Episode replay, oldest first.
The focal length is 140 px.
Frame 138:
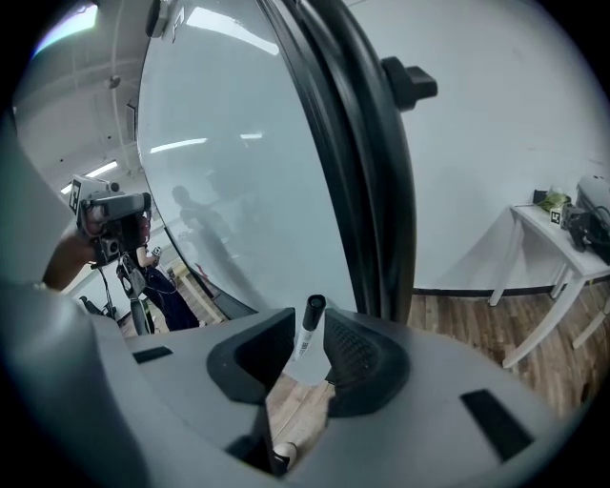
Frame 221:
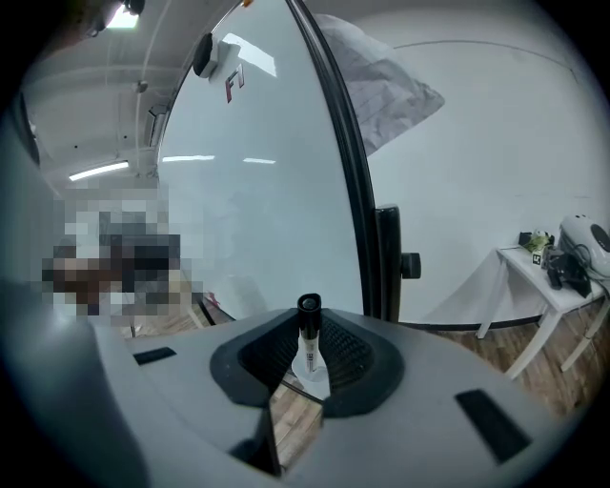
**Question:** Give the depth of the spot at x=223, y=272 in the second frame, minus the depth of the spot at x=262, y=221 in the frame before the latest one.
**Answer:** 9.2 in

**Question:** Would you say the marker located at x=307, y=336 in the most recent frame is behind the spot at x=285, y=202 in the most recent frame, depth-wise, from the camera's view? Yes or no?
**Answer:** No

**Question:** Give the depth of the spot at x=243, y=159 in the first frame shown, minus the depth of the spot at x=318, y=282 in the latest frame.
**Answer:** -3.3 in

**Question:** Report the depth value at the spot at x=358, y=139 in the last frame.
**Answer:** 4.1 in

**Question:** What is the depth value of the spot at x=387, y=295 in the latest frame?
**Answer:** 4.9 in

